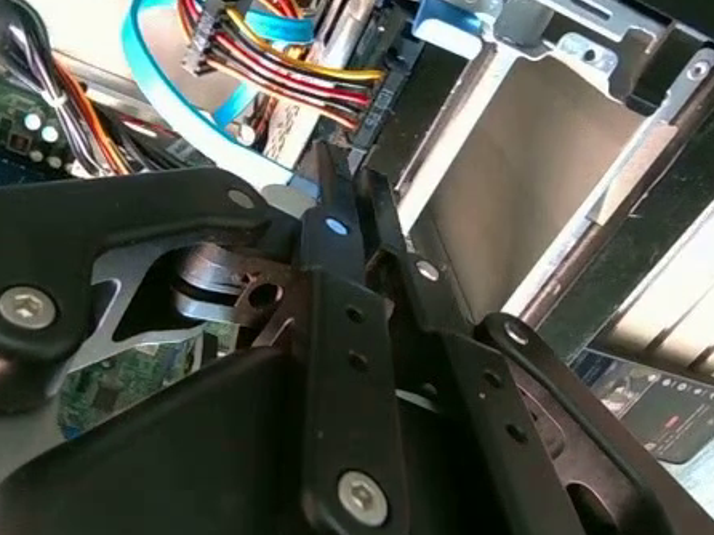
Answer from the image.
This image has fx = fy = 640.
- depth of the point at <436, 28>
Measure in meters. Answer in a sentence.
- The camera is separated from the point at <436, 28> by 0.151 m.
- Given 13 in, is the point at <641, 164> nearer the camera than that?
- yes
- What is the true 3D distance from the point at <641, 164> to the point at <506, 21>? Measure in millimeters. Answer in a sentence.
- The estimated distance from the point at <506, 21> to the point at <641, 164> is 52 mm.
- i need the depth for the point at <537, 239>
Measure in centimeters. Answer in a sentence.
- In this image, the depth of the point at <537, 239> is roughly 23.6 cm.
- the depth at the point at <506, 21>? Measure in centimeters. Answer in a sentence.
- The point at <506, 21> appears at a camera distance of 16.0 cm.
